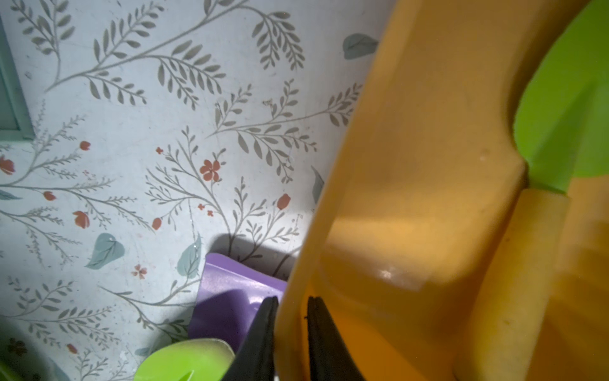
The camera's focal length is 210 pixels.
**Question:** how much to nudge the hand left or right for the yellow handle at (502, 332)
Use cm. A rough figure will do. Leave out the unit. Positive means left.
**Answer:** -10

